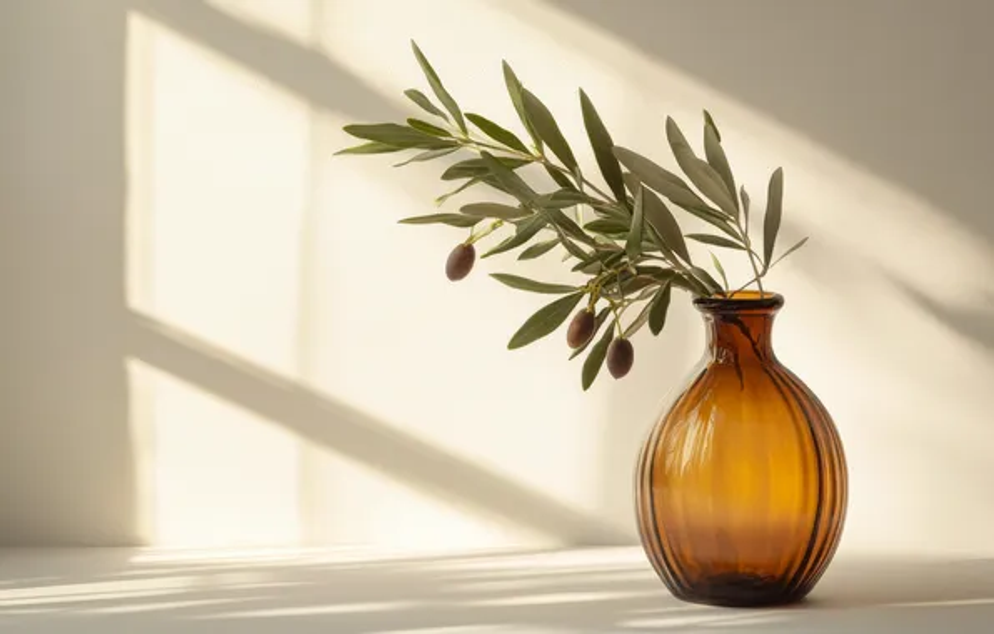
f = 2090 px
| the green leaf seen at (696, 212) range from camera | 1.2 meters |
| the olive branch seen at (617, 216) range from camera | 1.2 meters |
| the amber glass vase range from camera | 1.2 meters |
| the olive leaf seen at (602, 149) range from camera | 1.2 meters |
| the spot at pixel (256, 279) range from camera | 1.4 meters |
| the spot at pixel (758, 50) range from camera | 1.4 meters |
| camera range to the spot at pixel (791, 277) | 1.4 meters |
